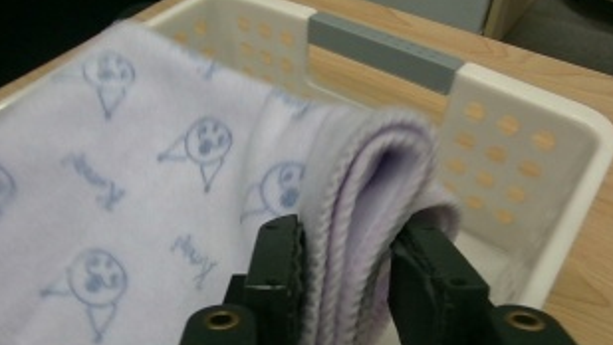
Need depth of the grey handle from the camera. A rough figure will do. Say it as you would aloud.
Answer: Nineteen centimetres.
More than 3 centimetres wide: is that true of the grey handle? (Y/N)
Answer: N.
